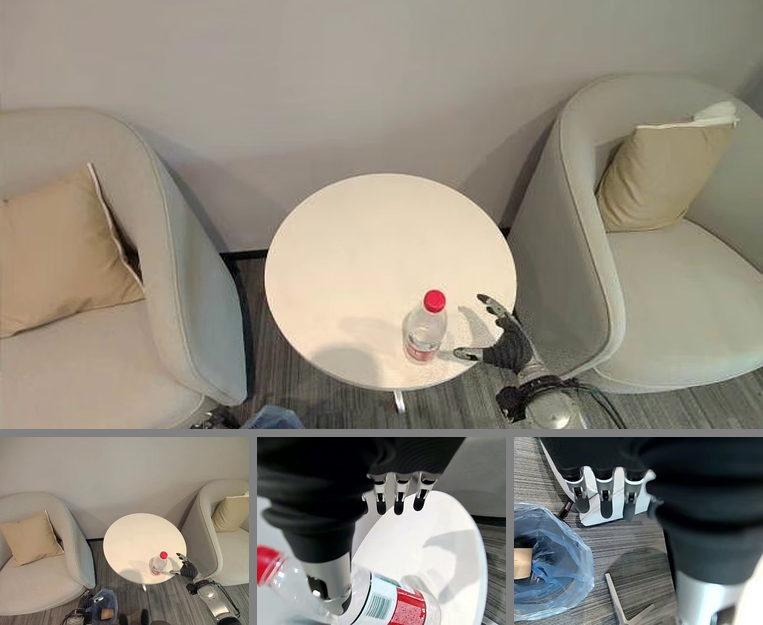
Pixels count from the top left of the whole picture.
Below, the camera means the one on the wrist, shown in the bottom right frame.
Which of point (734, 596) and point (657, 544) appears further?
point (657, 544)

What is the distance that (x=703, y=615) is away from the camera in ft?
0.31

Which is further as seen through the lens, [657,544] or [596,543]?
[657,544]

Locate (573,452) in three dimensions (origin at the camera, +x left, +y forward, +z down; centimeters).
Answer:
(3.2, 8.2, -3.8)

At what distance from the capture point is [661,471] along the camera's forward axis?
0.06 metres

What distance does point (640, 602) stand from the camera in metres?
0.79

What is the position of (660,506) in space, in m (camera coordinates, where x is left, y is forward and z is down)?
(-0.010, 0.075, -0.011)

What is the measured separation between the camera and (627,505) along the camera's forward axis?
0.17 m

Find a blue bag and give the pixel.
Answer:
(574, 557)

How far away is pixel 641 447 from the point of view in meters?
0.07

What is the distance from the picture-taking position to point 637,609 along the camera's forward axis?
77.3 centimetres

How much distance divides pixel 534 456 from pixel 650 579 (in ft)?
2.45

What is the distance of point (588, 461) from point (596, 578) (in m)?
0.67

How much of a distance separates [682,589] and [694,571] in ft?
0.07

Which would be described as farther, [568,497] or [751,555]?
[568,497]

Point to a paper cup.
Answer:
(518,562)

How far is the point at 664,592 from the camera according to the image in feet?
2.91

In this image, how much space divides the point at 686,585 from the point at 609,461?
7.6cm

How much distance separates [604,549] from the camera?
731 millimetres
